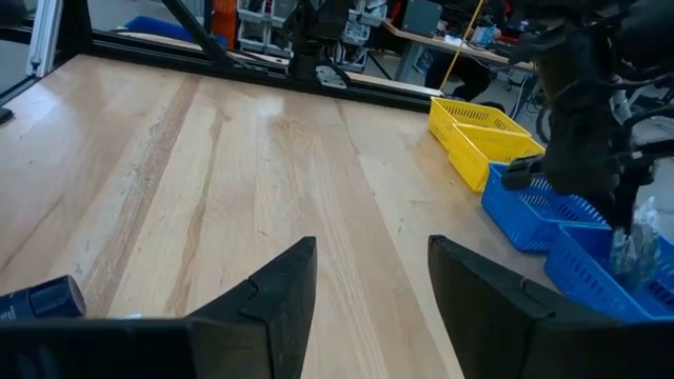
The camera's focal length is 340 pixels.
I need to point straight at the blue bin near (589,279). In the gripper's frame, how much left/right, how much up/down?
It's 22.7 centimeters right and 13.4 centimeters down in the gripper's frame.
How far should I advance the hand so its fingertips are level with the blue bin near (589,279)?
17.3 centimeters ahead.
